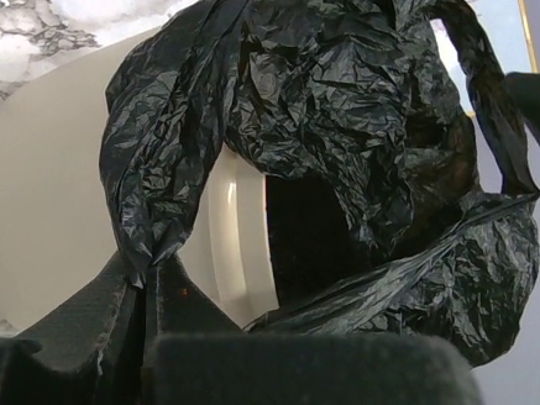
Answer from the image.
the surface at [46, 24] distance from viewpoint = 386 mm.
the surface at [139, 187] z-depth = 115 mm.
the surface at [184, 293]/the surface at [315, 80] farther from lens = The surface at [315, 80].
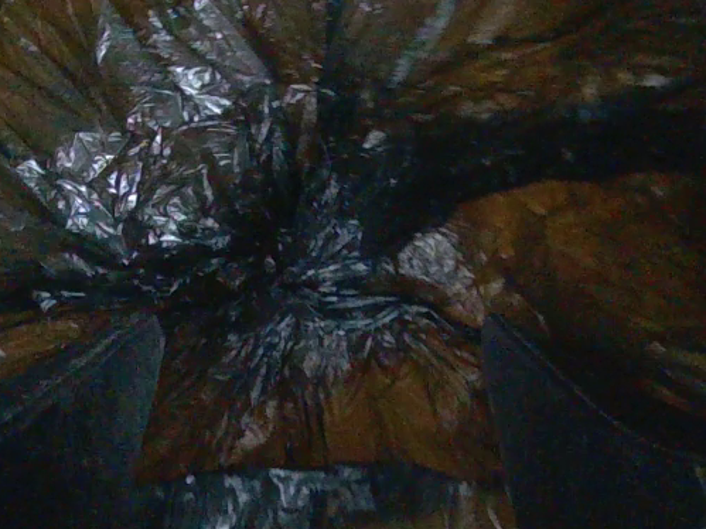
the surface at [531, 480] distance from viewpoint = 110 mm.
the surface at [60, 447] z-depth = 95 mm.
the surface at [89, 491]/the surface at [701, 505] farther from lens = The surface at [89, 491].
